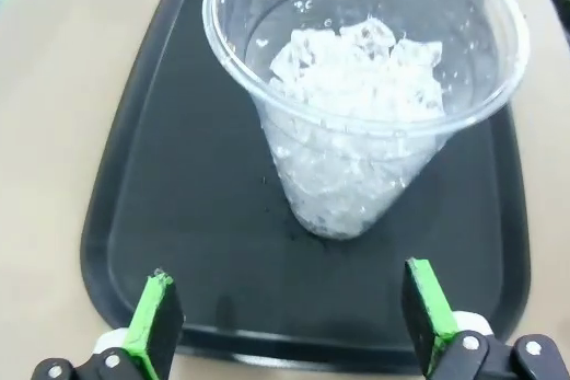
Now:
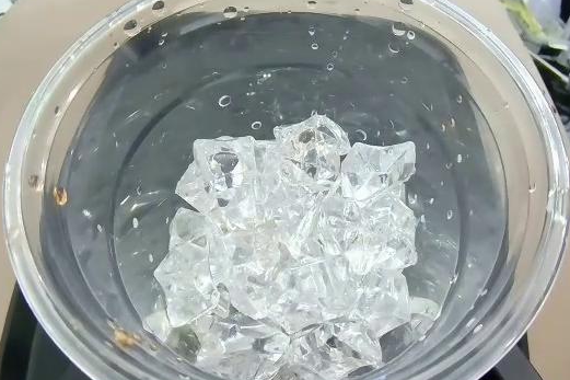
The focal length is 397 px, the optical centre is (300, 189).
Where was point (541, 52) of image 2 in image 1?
out of view
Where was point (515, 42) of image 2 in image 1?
out of view
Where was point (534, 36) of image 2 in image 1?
out of view
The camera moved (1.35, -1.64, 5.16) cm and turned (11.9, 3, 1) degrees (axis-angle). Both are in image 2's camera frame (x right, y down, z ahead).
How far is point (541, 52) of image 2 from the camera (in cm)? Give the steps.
Match in image 1: out of view, so can't triangulate
Depth ≈ 167.8 cm
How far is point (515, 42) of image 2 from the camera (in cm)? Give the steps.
Match in image 1: out of view, so can't triangulate
Depth ≈ 32.7 cm
